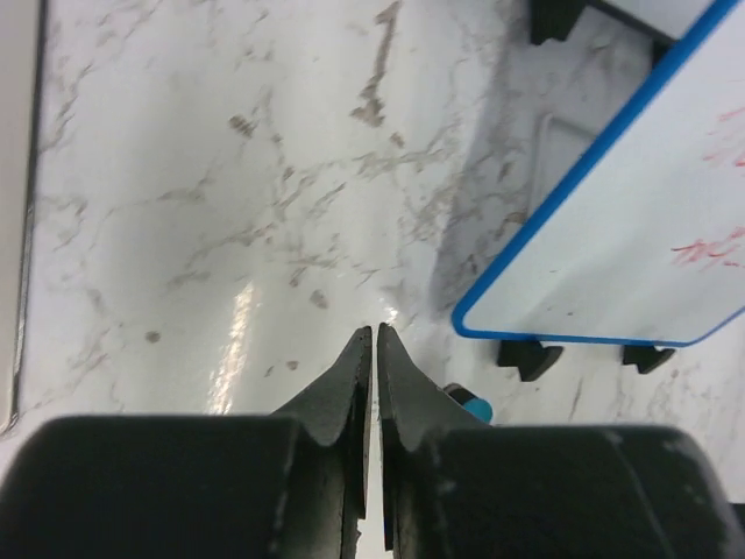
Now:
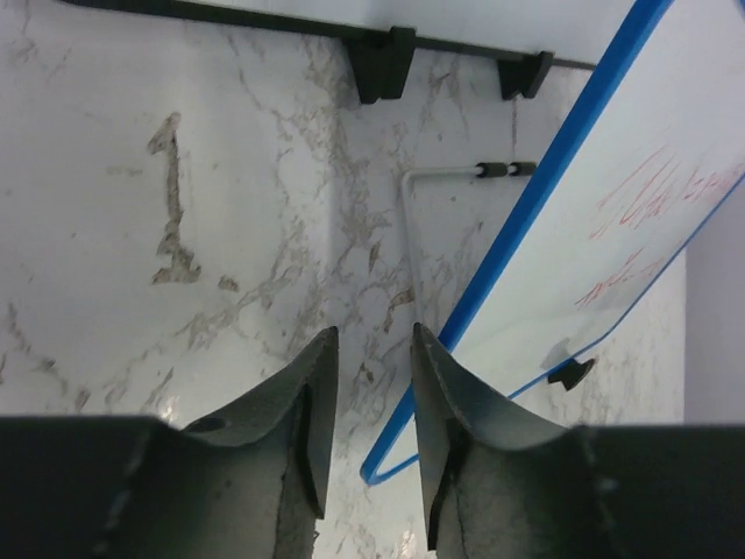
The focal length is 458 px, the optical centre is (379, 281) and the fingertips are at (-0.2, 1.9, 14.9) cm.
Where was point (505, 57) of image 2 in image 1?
[660, 39]
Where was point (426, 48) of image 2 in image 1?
[597, 8]
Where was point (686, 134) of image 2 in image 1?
out of view
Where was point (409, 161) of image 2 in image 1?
[553, 106]
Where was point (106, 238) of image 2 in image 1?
[334, 69]
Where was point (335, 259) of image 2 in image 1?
[475, 159]
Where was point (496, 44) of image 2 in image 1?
[657, 26]
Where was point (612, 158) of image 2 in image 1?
out of view
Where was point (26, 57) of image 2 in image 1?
out of view
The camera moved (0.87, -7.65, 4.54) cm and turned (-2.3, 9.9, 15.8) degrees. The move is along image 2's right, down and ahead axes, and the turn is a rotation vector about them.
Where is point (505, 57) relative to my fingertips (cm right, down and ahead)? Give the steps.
In image 1: (660, 39)
Lens distortion: small
With the camera's turn undone = (660, 39) rotated by (2.3, -9.9, -15.8) degrees = (494, -20)
Parallax in y = -20 − 57 = -77 px
Pixels from centre = -20 − 281 = -301 px
Depth = (focal length × move down − pixels from centre × move ahead) / parallax = (458 × (-7.65) − (-301) × 4.54) / (-77) = (-3503.7 − (-1366.54)) / (-77) = -2137.16 / (-77) = 27.8 cm
Right of the camera ≈ 7.8 cm
Down from the camera ≈ -13.7 cm
From the fingertips = (right, down, depth) − fingertips = (7.8, -13.7, 27.8) − (-0.2, 1.9, 14.9) = (8.0, -15.6, 12.9) cm
Would closing now pinch that exact spot? no
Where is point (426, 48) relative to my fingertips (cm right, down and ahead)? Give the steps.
In image 1: (597, 8)
Lens distortion: small
With the camera's turn undone = (597, 8) rotated by (2.3, -9.9, -15.8) degrees = (431, -40)
Parallax in y = -40 − 48 = -88 px
Pixels from centre = -40 − 281 = -321 px
Depth = (focal length × move down − pixels from centre × move ahead) / parallax = (458 × (-7.65) − (-321) × 4.54) / (-88) = (-3503.7 − (-1457.34)) / (-88) = -2046.36 / (-88) = 23.3 cm
Right of the camera = (x − centre x) × depth / focal length = (426 − 379) × 23.3 / 458 = 2.4 cm
Down from the camera = (y − centre y) × depth / focal length = (48 − 281) × 23.3 / 458 = -11.9 cm
From the fingertips = (right, down, depth) − fingertips = (2.4, -11.9, 23.3) − (-0.2, 1.9, 14.9) = (2.6, -13.8, 8.4) cm
Would closing now pinch that exact spot? no
